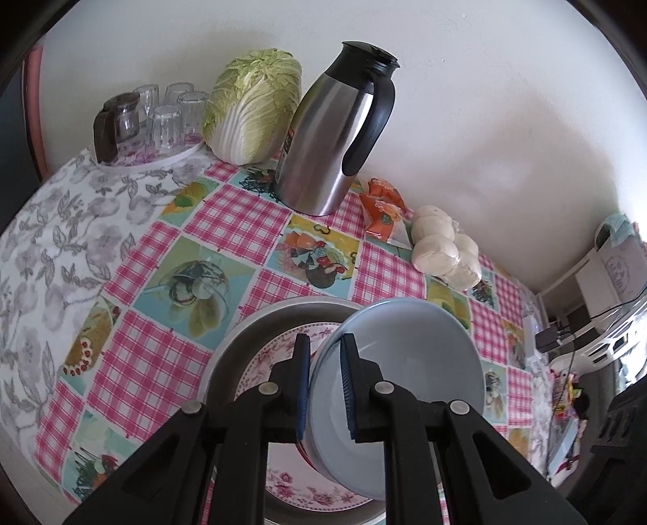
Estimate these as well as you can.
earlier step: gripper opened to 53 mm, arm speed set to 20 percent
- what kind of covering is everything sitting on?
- a patterned tablecloth with pink checks
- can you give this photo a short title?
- gripper over bowls and kitchen items
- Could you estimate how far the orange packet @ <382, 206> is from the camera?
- 0.402 m
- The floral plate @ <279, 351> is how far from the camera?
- 0.214 m
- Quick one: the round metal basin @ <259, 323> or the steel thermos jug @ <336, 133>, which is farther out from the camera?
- the steel thermos jug
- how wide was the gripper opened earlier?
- it was opened to 53 mm.
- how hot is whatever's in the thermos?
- can't tell from a photo
